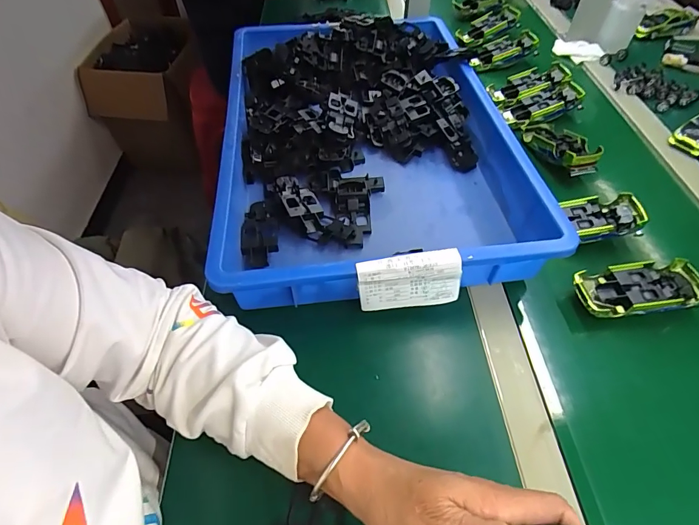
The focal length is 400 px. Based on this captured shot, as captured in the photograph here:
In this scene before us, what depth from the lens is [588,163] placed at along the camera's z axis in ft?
1.78

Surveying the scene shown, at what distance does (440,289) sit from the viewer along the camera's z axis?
40.1cm

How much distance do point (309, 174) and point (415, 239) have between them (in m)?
0.17

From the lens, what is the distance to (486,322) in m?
0.43

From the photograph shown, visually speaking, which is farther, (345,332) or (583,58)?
(583,58)

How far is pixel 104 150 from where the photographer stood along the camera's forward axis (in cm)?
135.7

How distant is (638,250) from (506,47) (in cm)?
48.8

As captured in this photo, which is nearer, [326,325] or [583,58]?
[326,325]

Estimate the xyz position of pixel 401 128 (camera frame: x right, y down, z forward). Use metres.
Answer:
(0.075, -0.192, 0.568)

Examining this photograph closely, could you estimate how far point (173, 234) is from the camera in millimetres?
1187

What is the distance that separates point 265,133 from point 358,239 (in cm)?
20.9

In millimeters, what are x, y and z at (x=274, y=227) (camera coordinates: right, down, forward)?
(-91, -42, 482)

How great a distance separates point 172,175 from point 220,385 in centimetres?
145.7

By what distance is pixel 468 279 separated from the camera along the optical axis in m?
0.43

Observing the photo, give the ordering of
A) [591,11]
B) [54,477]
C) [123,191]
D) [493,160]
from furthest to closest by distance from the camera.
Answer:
1. [123,191]
2. [591,11]
3. [493,160]
4. [54,477]

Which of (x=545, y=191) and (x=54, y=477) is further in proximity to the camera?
(x=545, y=191)

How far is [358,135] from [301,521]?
476mm

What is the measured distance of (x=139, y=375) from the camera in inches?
11.47

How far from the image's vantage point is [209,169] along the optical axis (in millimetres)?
1375

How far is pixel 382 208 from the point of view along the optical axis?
0.53 m

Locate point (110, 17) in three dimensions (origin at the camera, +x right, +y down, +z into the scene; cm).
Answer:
(-97.6, -99.5, 161.9)

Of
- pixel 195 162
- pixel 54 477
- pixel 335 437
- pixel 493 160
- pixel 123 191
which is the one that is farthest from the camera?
pixel 123 191
